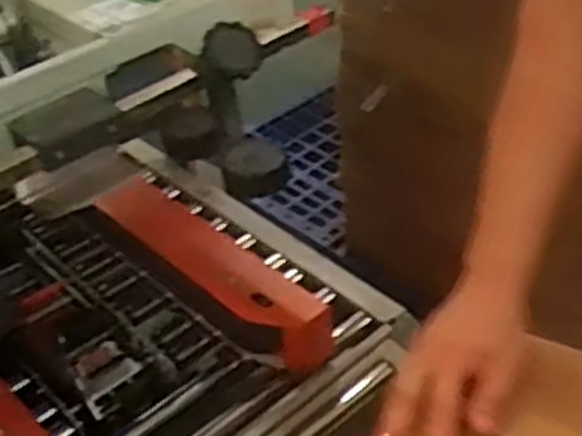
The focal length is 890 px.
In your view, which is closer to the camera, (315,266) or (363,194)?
(315,266)

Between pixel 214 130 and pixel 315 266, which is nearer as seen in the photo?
pixel 214 130

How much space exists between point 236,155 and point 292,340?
0.242 m

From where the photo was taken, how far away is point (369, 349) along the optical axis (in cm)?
116.2

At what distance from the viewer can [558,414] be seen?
0.683 metres

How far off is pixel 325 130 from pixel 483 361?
148.4 centimetres

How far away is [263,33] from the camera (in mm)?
1075

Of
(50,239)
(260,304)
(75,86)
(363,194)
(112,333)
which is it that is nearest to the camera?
(75,86)

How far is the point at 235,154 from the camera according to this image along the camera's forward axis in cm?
103.1

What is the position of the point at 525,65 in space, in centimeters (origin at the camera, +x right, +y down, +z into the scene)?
(18.5, -12.0, 68.7)

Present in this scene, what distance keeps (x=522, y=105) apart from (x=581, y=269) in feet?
2.352

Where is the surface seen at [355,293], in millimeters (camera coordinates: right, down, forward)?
(94, 110, 1288)

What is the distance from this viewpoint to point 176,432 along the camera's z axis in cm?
111.1

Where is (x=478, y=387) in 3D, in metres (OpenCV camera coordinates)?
(0.143, 0.129, 0.674)

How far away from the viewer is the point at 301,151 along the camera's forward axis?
2089 mm

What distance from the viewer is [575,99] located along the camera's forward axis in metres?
0.687

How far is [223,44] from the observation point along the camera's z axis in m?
0.918

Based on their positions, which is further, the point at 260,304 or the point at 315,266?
the point at 315,266

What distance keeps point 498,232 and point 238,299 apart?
52.2 cm

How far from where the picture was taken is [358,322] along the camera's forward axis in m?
1.211

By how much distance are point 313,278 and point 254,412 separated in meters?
0.243

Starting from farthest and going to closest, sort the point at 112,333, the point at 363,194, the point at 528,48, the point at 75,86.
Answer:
the point at 363,194 → the point at 112,333 → the point at 75,86 → the point at 528,48

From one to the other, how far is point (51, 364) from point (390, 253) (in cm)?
88.9
